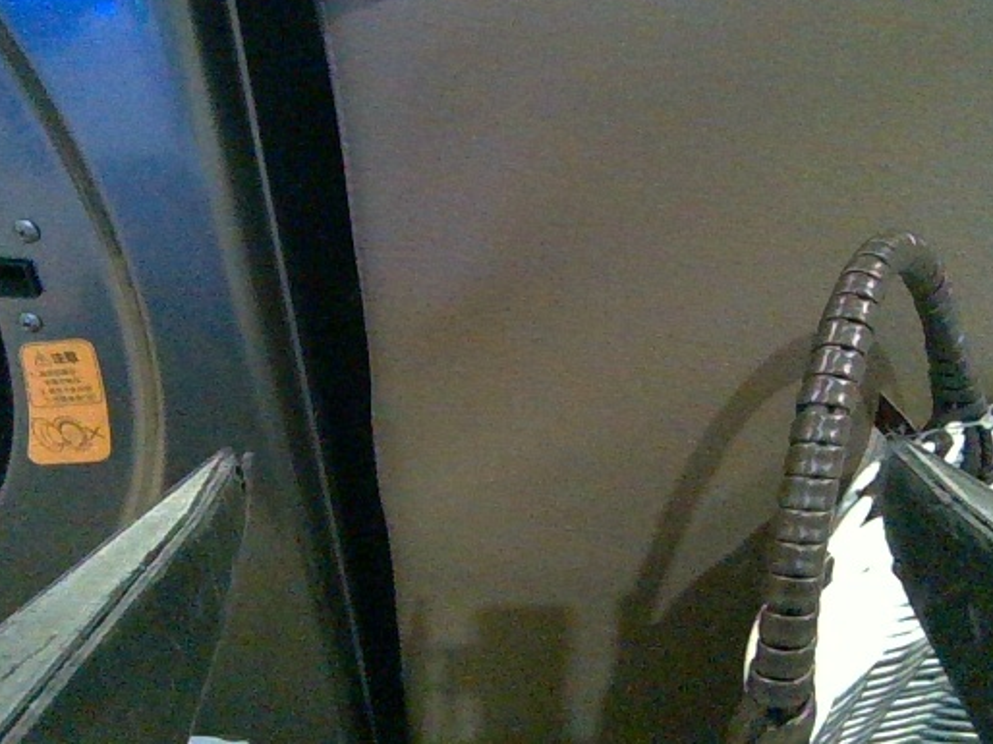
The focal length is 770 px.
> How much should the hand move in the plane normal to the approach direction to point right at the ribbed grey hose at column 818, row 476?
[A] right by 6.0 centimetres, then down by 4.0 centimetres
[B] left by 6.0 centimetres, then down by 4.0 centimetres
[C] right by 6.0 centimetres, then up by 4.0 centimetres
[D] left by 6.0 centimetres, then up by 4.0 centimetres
[A] right by 6.0 centimetres, then down by 4.0 centimetres
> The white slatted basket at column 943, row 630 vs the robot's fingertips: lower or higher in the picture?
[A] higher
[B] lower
[B] lower
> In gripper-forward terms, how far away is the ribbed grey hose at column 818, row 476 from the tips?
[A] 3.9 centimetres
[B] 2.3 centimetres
[A] 3.9 centimetres
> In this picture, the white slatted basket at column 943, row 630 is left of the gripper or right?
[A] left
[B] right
[B] right
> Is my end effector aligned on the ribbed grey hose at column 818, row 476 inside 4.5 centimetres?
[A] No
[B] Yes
[A] No
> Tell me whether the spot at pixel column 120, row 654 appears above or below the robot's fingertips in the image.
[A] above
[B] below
[B] below
